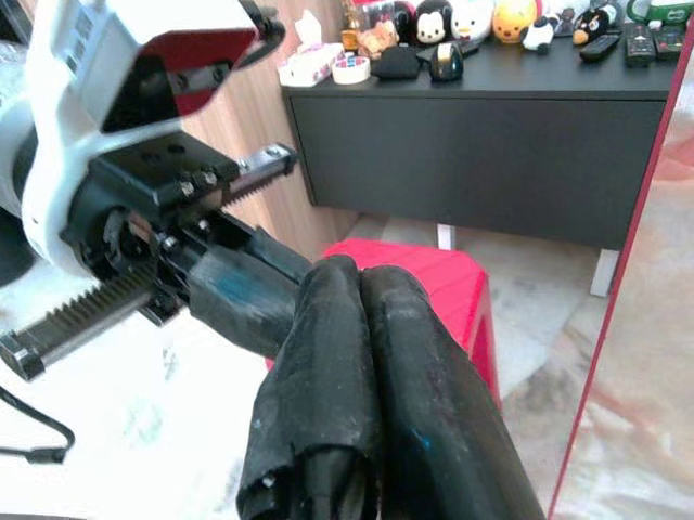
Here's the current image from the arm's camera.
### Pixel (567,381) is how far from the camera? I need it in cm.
I'd say 94.5 cm.

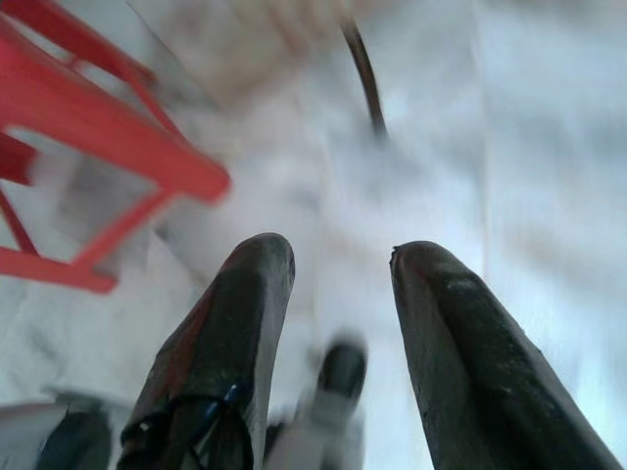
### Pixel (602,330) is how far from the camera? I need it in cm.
I'd say 58.9 cm.

